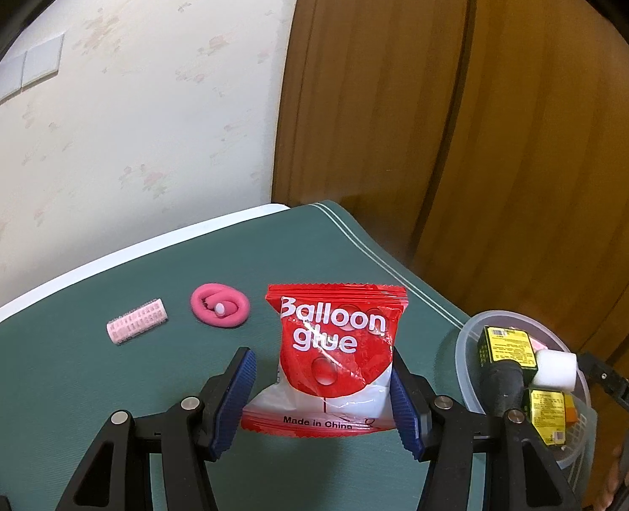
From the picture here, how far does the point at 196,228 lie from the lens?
46.1cm

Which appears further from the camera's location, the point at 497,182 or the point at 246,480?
the point at 497,182

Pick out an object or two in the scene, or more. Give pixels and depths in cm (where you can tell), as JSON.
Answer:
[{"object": "green mat", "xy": [84, 388]}, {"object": "white sponge", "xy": [554, 368]}, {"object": "pink coiled band", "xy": [220, 310]}, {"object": "pink hair roller", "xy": [137, 327], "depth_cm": 21.8}, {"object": "clear plastic tub", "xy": [466, 358]}]

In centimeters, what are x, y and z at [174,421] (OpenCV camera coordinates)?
(-4.3, 4.9, 5.9)

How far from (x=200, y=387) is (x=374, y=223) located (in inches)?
14.37

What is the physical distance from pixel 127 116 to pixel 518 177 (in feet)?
2.086

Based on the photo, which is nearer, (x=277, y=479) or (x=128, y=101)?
(x=277, y=479)

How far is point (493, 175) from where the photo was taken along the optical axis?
264mm

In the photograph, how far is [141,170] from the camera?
0.429 m

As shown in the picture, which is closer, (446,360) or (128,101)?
(446,360)

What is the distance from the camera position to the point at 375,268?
371 millimetres

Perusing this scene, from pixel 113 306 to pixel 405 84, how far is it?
0.490 m

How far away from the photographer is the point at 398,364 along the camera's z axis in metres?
0.093

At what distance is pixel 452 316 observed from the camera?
314 millimetres

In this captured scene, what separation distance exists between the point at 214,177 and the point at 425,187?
447mm

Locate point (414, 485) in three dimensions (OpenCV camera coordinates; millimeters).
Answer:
(83, 186, 140)

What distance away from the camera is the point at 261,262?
0.340 meters

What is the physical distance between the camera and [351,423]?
0.275ft
